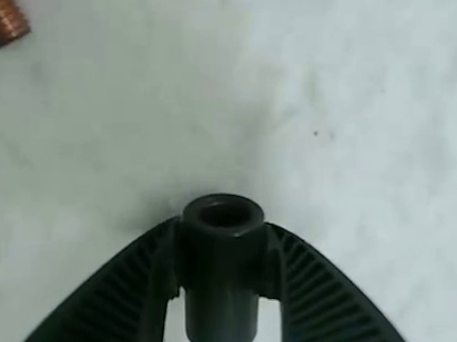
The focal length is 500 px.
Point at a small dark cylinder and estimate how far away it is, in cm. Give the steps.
Pixel: (221, 231)
Edge pixels: (180, 273), (255, 273)
Span in the image = 255 - 180 = 75 px
Actual span ≈ 1.8 cm
Depth = focal length · actual span / span in the image = 500 · 1.8 / 75 = 12.0 cm
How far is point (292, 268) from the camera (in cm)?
11.1
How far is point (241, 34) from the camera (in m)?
0.121
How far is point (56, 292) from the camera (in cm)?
14.1
